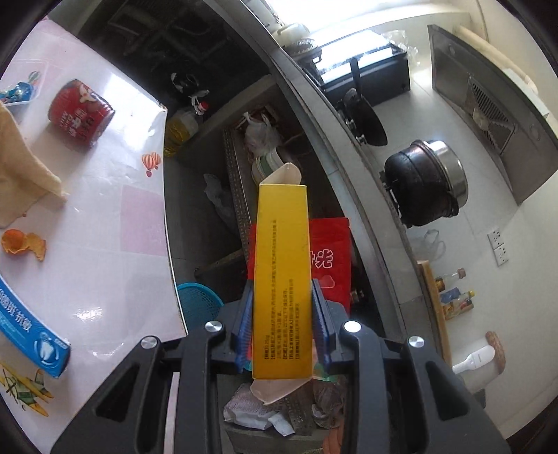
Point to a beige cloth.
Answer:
[21,171]

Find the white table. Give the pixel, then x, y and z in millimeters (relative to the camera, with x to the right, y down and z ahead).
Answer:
[115, 217], at (-208, -22, 213)

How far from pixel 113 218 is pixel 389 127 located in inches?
52.88

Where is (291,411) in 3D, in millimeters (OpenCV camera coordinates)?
(39, 567, 514)

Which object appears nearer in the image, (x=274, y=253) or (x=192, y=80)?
(x=274, y=253)

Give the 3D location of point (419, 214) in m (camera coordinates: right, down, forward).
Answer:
(0.441, -0.061, 0.572)

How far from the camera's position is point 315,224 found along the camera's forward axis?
10.84 inches

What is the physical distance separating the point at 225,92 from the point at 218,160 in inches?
21.45

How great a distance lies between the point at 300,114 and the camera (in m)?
0.658

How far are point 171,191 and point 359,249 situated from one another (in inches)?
34.82

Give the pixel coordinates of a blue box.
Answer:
(31, 335)

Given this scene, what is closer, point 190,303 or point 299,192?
point 299,192

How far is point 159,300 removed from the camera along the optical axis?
0.747 feet

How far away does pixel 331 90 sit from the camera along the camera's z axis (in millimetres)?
920

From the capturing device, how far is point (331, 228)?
0.874ft

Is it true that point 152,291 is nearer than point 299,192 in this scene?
No

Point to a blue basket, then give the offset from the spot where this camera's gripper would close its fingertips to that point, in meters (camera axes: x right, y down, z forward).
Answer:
(199, 304), offset (-0.274, 0.204, 0.537)

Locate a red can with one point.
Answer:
[81, 112]

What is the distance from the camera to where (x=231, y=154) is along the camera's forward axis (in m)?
0.873

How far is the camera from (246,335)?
0.270ft

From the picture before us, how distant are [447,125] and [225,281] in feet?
5.037

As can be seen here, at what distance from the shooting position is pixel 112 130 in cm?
23.2
